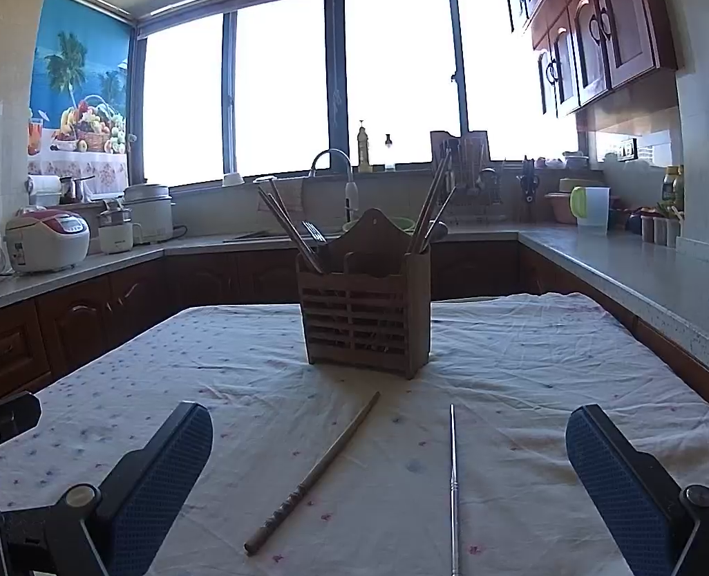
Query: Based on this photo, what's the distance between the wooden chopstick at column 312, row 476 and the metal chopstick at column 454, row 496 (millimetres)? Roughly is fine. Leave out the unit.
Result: 106
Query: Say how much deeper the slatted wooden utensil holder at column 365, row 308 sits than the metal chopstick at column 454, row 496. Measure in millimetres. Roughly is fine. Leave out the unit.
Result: 218
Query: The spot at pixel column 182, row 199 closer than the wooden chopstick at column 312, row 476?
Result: No.
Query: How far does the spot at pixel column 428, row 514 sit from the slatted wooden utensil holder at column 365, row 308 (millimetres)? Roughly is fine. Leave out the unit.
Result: 266
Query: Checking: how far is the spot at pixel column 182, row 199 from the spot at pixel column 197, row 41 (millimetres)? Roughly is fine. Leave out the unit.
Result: 1027
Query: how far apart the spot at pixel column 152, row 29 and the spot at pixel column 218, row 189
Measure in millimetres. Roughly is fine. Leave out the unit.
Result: 1295
